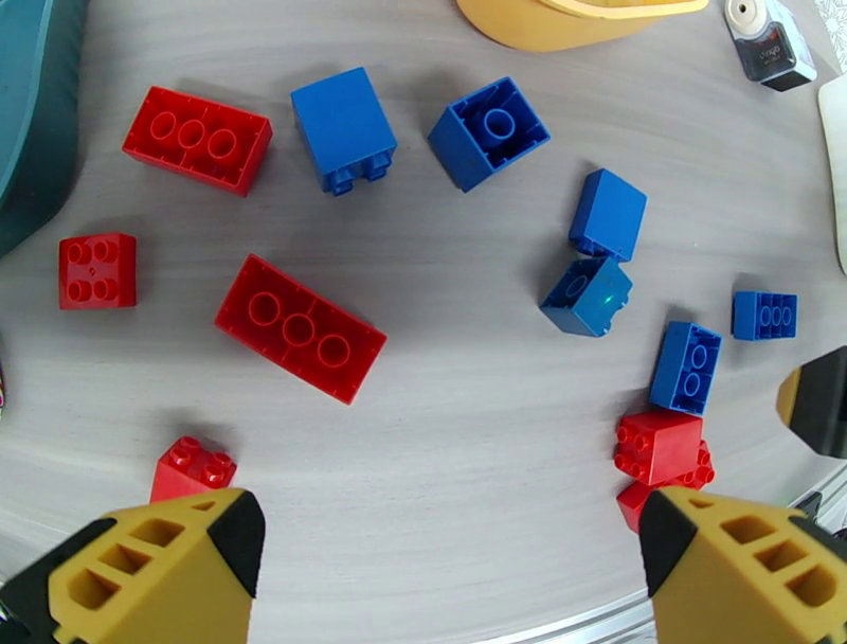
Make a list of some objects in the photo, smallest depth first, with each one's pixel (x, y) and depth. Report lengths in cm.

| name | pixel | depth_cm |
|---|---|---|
| red toy brick | [97, 271] | 14.6 |
| red toy brick | [186, 469] | 14.9 |
| red toy brick | [205, 141] | 15.5 |
| blue toy brick | [348, 137] | 15.9 |
| red toy brick | [276, 317] | 16.2 |
| yellow plastic container | [536, 25] | 16.7 |
| blue toy brick | [481, 133] | 16.8 |
| blue toy brick | [586, 301] | 18.5 |
| red toy brick | [659, 446] | 20.1 |
| blue toy brick | [608, 219] | 20.5 |
| blue toy brick | [689, 355] | 21.8 |
| blue toy brick | [757, 316] | 23.5 |

